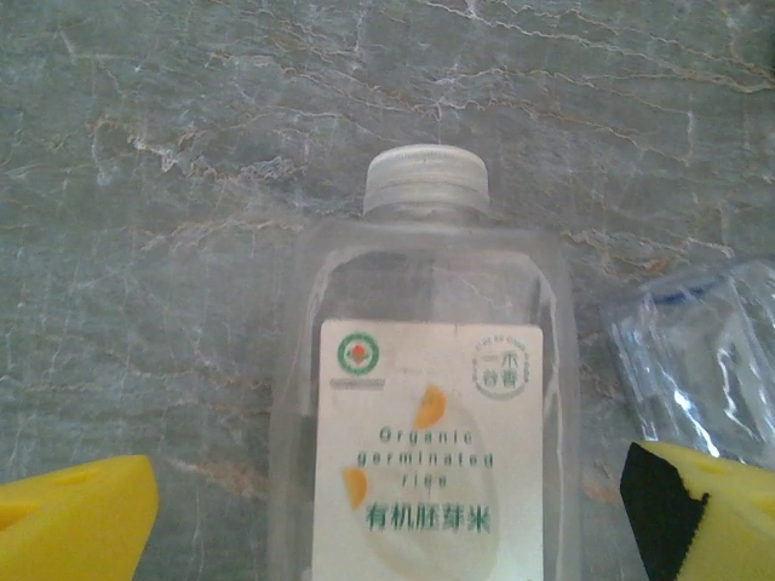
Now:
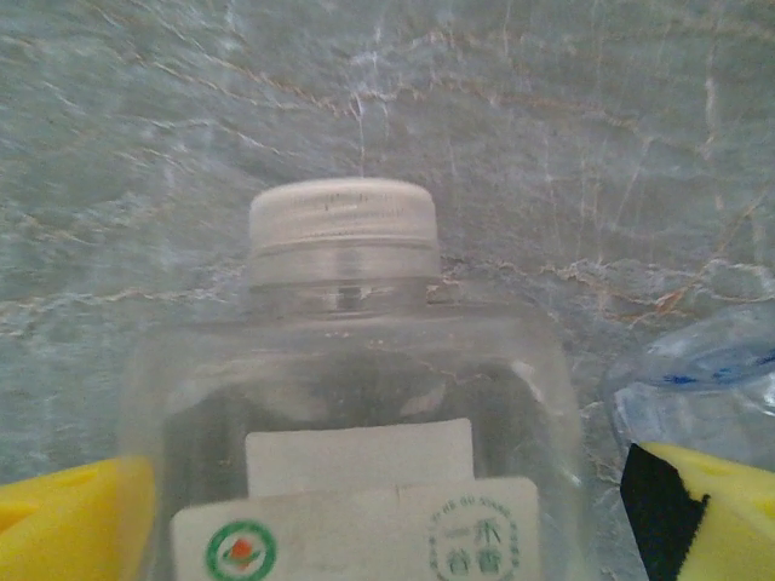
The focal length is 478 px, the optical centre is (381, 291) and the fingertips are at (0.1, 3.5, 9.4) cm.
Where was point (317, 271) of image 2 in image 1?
[415, 196]
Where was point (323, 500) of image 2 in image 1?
[410, 327]
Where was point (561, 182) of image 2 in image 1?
[578, 174]
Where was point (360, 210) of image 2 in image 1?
[444, 163]
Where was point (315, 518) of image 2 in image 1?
[404, 338]
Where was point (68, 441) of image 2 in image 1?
[217, 321]
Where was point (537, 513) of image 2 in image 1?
[542, 350]
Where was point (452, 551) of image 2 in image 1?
[486, 370]
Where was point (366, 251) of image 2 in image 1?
[445, 186]
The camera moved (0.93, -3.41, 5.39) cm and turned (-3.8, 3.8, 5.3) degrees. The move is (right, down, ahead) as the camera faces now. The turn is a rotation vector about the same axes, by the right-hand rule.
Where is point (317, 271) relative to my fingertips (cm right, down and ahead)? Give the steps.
Match in image 1: (415, 196)
Lens distortion: small
Corrected for the turn = (415, 196) rotated by (3.8, -3.8, -5.3) degrees = (373, 161)
Disparity in y = 161 − 271 = -110 px
Pixels from centre = 161 − 291 = -130 px
Depth = (focal length × move down − pixels from centre × move ahead) ÷ disparity = (478 × (-3.41) − (-130) × 5.39) ÷ (-110) = (-1629.98 − (-700.7)) ÷ (-110) = -929.28 ÷ (-110) = 8.4 cm
Right of the camera = (x − centre x) × depth ÷ focal length = (317 − 381) × 8.4 ÷ 478 = -1.1 cm
Down from the camera = (y − centre y) × depth ÷ focal length = (271 − 291) × 8.4 ÷ 478 = -0.4 cm
From the fingertips = (right, down, depth) − fingertips = (-1.1, -0.4, 8.4) − (0.1, 3.5, 9.4) = (-1.2, -3.9, -1.0) cm
Would the fingertips close on that exact spot? no
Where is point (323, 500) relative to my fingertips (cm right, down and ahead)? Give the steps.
Match in image 1: (410, 327)
Lens distortion: small
Corrected for the turn = (410, 327) rotated by (3.8, -3.8, -5.3) degrees = (380, 294)
Disparity in y = 294 − 500 = -206 px
Pixels from centre = 294 − 291 = 3 px
Depth = (focal length × move down − pixels from centre × move ahead) ÷ disparity = (478 × (-3.41) − 3 × 5.39) ÷ (-206) = (-1629.98 − 16.17) ÷ (-206) = -1646.15 ÷ (-206) = 8.0 cm
Right of the camera = (x − centre x) × depth ÷ focal length = (323 − 381) × 8.0 ÷ 478 = -1.0 cm
Down from the camera = (y − centre y) × depth ÷ focal length = (500 − 291) × 8.0 ÷ 478 = 3.5 cm
From the fingertips = (right, down, depth) − fingertips = (-1.0, 3.5, 8.0) − (0.1, 3.5, 9.4) = (-1.1, 0.0, -1.4) cm
Would the fingertips close on that exact spot? yes
